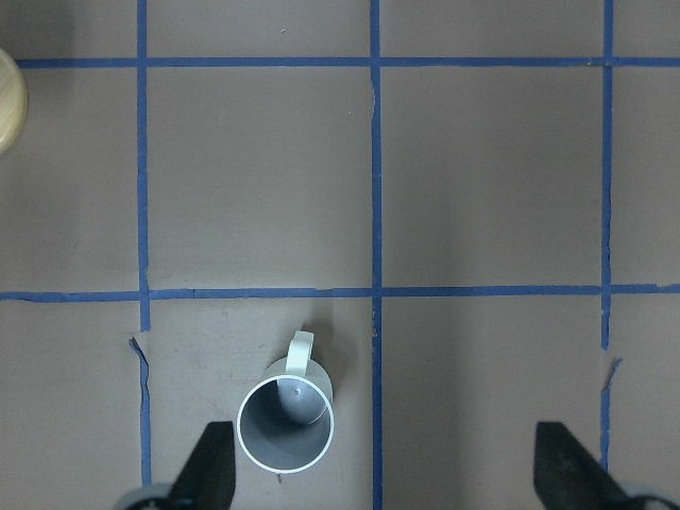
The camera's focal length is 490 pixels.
Input: Does the surface at [387, 317] fall at a range of less than 1 m from the camera?
Options: No | Yes
Output: Yes
Input: How far is the surface at [83, 193] from me, looking through this camera?
Options: 0.504 m | 0.809 m | 1.300 m | 0.313 m
Output: 0.504 m
Input: please estimate depth for the surface at [41, 19]
Options: 0.965 m | 0.500 m
Output: 0.500 m
